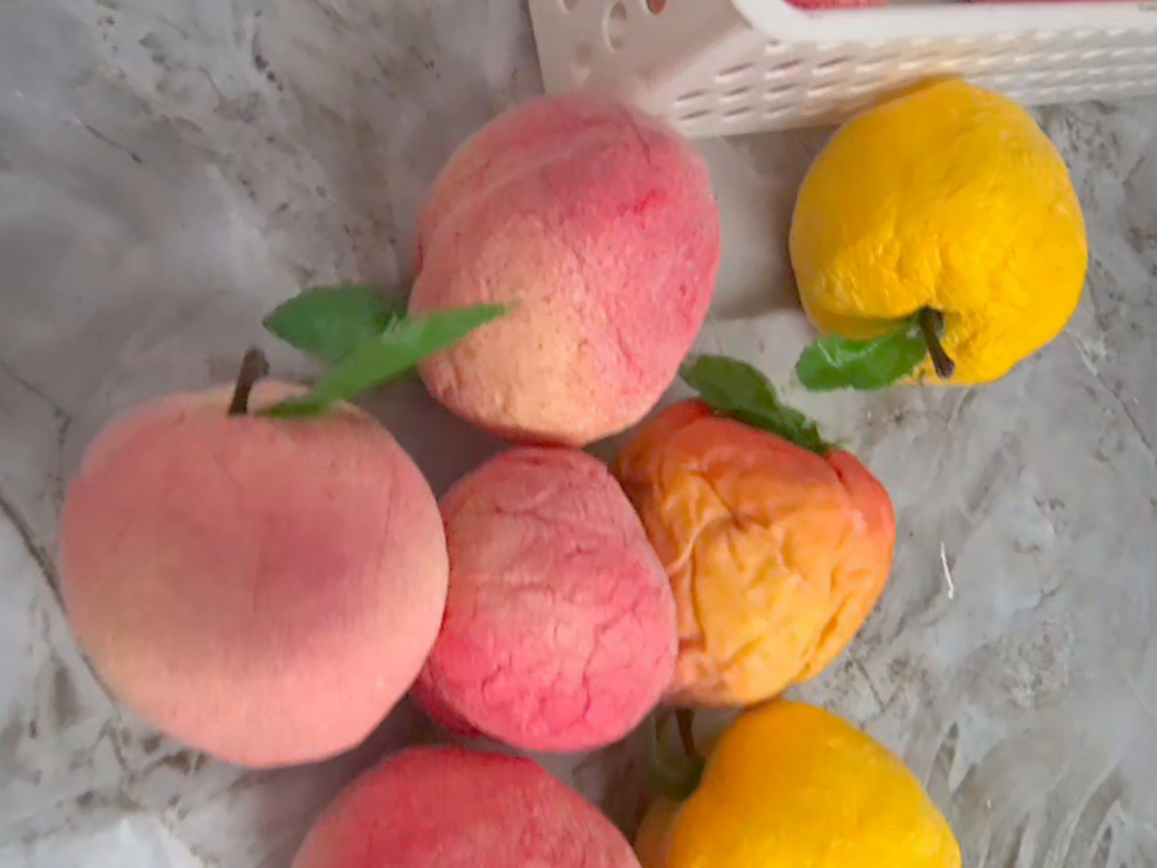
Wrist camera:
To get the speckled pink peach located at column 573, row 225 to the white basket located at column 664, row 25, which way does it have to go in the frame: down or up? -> up
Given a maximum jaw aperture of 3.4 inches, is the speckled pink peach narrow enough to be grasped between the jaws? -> yes
